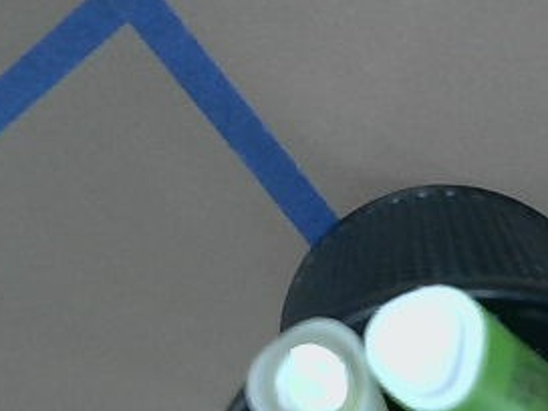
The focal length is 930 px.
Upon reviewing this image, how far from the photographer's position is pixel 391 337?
115mm

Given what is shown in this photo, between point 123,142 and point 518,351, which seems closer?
point 518,351

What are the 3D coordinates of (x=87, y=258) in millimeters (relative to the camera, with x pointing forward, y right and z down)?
(238, -47, 14)

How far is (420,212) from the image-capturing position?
0.21m

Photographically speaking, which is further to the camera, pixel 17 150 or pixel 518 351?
pixel 17 150

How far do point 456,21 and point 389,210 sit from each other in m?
0.05

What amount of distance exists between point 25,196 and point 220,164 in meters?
0.05

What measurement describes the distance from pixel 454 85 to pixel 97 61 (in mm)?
85

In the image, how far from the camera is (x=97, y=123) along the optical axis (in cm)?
23.1

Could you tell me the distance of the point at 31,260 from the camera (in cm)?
24.0

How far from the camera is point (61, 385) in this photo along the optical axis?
246mm

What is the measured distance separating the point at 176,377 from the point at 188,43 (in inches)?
3.36

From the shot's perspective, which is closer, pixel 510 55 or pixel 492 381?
pixel 492 381

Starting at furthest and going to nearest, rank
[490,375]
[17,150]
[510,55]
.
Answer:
[17,150] → [510,55] → [490,375]

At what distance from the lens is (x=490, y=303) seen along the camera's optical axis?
0.14 m

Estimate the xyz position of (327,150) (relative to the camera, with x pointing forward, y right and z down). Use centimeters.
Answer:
(22.4, 1.3, -1.3)

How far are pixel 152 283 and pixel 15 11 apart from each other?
0.07 m

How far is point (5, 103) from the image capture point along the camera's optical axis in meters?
0.23

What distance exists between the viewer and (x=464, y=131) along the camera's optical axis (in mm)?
219

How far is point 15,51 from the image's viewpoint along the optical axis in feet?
0.75

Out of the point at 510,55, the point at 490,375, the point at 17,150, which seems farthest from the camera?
the point at 17,150

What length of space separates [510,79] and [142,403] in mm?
125

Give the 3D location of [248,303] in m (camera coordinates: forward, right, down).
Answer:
(0.235, -0.006, 0.025)
